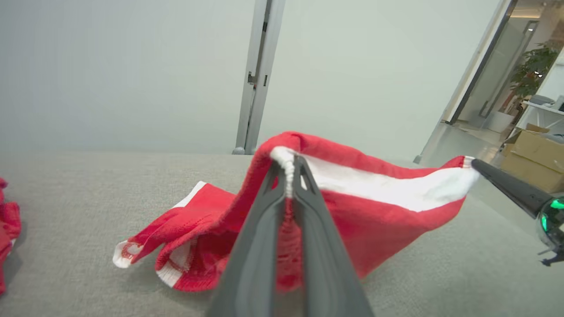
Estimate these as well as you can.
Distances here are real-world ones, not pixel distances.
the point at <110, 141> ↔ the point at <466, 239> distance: 87.5cm
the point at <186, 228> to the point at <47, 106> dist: 61.1cm
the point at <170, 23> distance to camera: 52.3cm
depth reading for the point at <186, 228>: 20.9cm
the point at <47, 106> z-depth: 51.0cm
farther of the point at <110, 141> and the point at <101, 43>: the point at <110, 141>
